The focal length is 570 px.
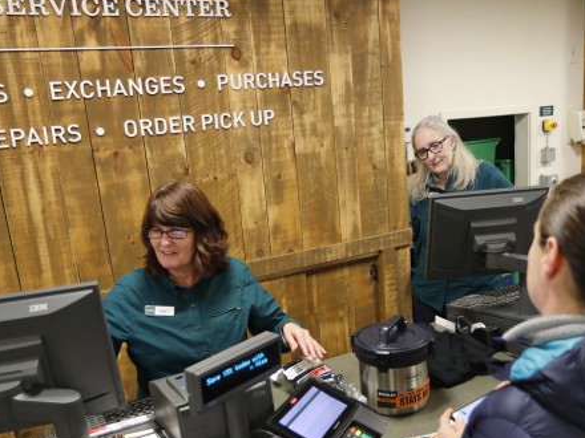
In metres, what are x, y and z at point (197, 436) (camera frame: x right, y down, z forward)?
(-0.21, 0.49, 1.25)

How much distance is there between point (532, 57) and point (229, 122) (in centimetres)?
249

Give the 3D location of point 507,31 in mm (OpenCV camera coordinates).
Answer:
(1503, -1308, 3974)

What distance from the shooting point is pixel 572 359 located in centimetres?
82

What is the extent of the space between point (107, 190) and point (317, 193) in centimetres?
109

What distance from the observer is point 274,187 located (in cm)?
304

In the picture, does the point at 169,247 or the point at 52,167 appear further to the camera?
the point at 52,167

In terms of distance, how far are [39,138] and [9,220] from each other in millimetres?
376

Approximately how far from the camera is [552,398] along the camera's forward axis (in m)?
0.81

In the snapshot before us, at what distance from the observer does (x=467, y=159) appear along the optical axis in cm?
285

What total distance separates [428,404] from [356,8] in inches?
87.8

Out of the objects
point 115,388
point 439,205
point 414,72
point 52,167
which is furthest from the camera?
point 414,72

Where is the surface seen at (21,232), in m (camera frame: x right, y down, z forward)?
(-1.17, 0.07, 2.57)

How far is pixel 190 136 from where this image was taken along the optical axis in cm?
283

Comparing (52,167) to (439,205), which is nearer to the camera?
(439,205)

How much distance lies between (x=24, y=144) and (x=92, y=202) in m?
0.36

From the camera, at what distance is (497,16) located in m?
3.92

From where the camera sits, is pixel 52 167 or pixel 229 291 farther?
pixel 52 167

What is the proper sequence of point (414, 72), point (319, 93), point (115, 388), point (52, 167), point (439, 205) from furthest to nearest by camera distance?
point (414, 72) → point (319, 93) → point (52, 167) → point (439, 205) → point (115, 388)

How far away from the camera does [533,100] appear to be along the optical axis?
13.7ft

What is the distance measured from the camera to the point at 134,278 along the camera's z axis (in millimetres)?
2010

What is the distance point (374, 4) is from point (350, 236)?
50.2 inches

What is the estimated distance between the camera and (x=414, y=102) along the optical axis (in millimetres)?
3687
